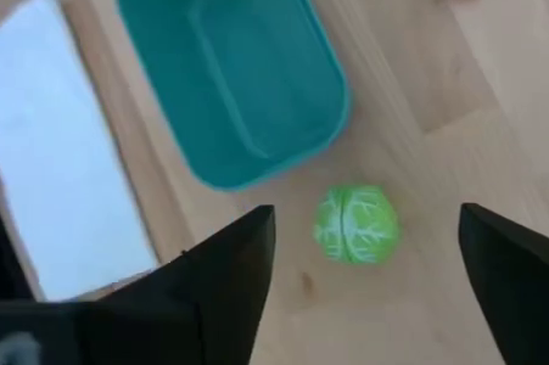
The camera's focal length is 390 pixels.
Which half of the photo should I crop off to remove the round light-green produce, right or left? right
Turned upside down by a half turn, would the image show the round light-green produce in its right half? no
